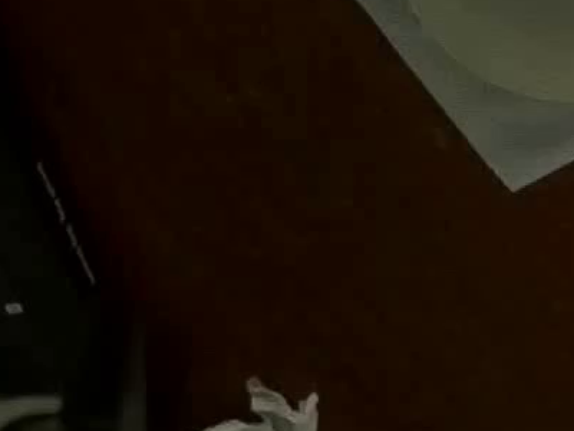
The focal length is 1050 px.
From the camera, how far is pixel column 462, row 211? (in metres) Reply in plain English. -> Along the camera's viewing axis, pixel column 462, row 211 is 0.694 metres out.
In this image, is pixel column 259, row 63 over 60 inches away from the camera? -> nope
